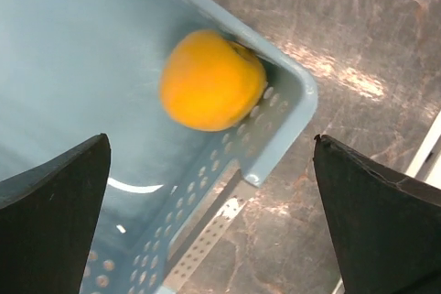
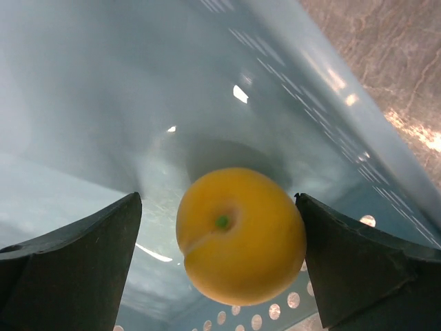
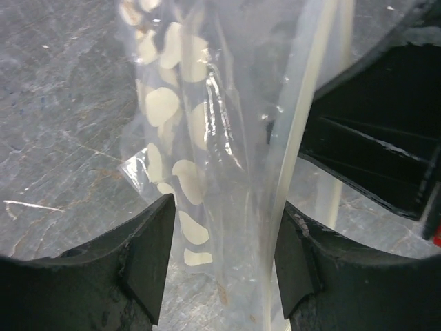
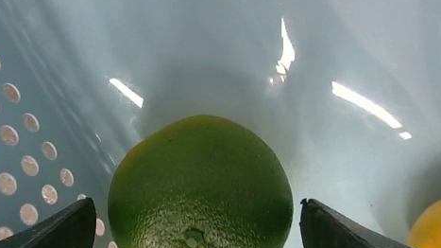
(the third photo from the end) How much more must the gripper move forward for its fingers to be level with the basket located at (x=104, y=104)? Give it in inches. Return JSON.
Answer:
{"value_in": 0.9}
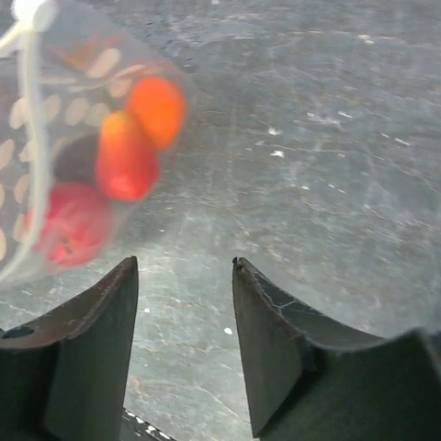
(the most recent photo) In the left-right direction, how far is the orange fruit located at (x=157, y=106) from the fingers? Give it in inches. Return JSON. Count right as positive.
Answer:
{"right_in": -1.1}
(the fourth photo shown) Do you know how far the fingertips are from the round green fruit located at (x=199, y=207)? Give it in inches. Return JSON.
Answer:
{"value_in": 0.8}
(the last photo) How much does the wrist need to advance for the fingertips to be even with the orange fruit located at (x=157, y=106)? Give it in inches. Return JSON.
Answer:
{"value_in": 8.8}
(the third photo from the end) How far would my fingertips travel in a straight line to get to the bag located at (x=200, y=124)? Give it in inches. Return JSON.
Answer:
{"value_in": 7.0}
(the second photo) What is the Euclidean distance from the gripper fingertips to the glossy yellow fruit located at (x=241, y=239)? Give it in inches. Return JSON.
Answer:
{"value_in": 1.7}
